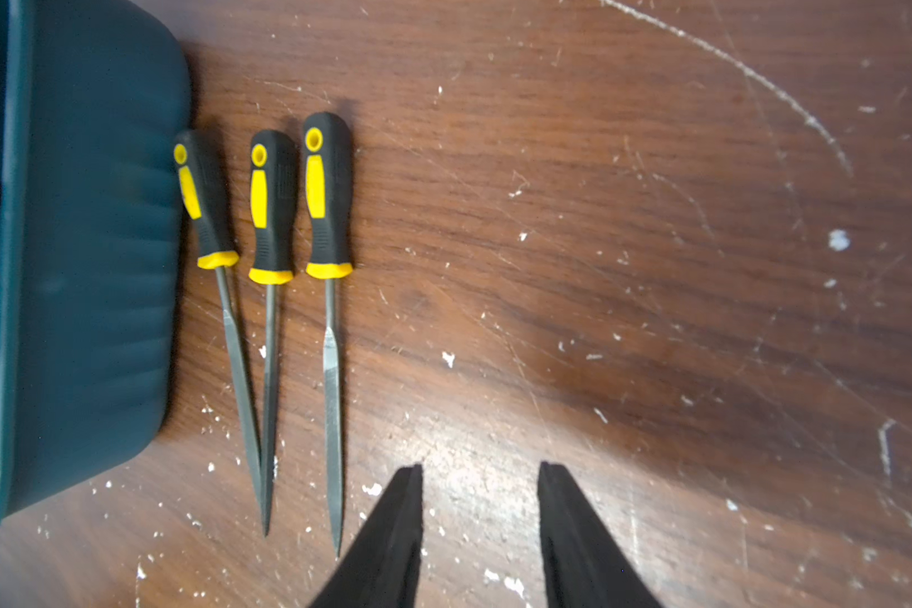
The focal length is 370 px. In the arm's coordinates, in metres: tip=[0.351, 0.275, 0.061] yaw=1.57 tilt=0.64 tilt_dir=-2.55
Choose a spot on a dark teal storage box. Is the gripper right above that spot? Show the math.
Dark teal storage box: at (52, 88)
Where the gripper would land: (521, 434)
Gap right in the picture ~ -0.161 m
Gap up in the picture ~ 0.118 m
Picture right, in the arm's axes = (cos(yaw), sin(yaw)) = (cos(1.57), sin(1.57)) = (0.001, 1.000)
Picture up, in the arm's axes = (-sin(yaw), cos(yaw)) = (-1.000, 0.001)
Move = gap right * picture right + gap up * picture up = -0.161 * (0.001, 1.000) + 0.118 * (-1.000, 0.001) = (-0.118, -0.161) m
Target = tip + move = (0.351, 0.275) + (-0.118, -0.161) = (0.233, 0.114) m
Distance to move = sqrt((-0.118)**2 + (-0.161)**2) = 0.200 m
Lined up (within 0.02 m)? 0.200 >= 0.02, so no
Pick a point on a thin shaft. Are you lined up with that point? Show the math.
Thin shaft: at (333, 446)
Where the gripper would land: (521, 434)
Gap right in the picture ~ -0.083 m
Gap up in the picture ~ -0.015 m
Picture right, in the arm's axes = (cos(yaw), sin(yaw)) = (cos(1.57), sin(1.57)) = (0.001, 1.000)
Picture up, in the arm's axes = (-sin(yaw), cos(yaw)) = (-1.000, 0.001)
Move = gap right * picture right + gap up * picture up = -0.083 * (0.001, 1.000) + (-0.015) * (-1.000, 0.001) = (0.015, -0.083) m
Target = tip + move = (0.351, 0.275) + (0.015, -0.083) = (0.366, 0.192) m
Distance to move = sqrt(0.015**2 + (-0.083)**2) = 0.084 m
Lined up (within 0.02 m)? 0.084 >= 0.02, so no
